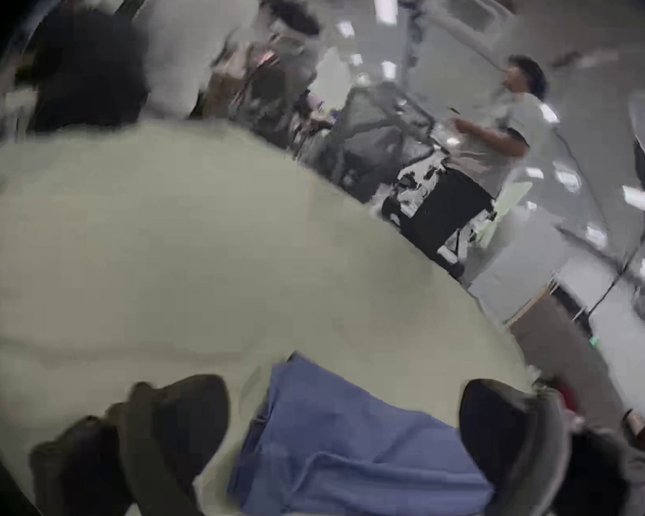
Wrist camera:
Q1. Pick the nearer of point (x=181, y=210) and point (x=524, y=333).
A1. Point (x=181, y=210) is closer.

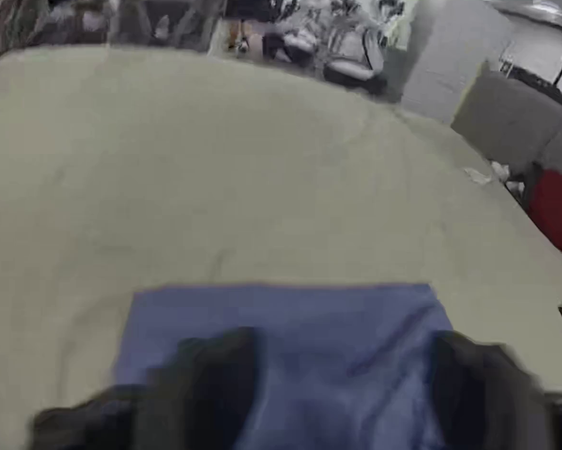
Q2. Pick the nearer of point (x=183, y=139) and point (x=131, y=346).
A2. Point (x=131, y=346) is closer.

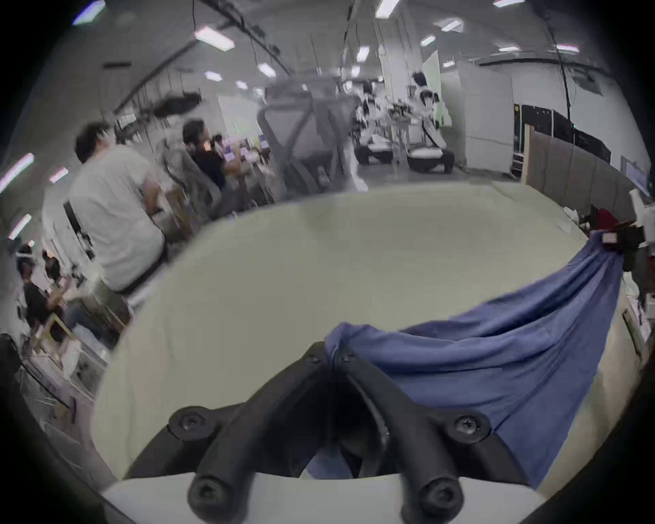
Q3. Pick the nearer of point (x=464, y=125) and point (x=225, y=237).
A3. Point (x=225, y=237) is closer.

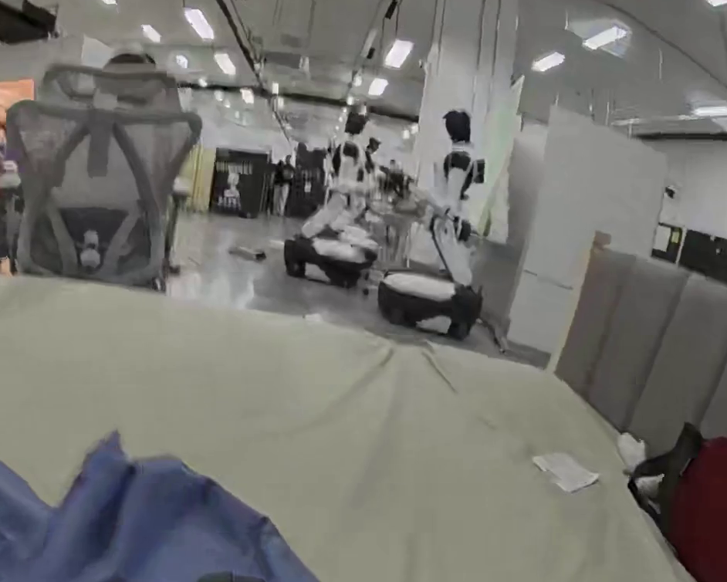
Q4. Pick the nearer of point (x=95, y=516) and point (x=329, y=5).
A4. Point (x=95, y=516) is closer.

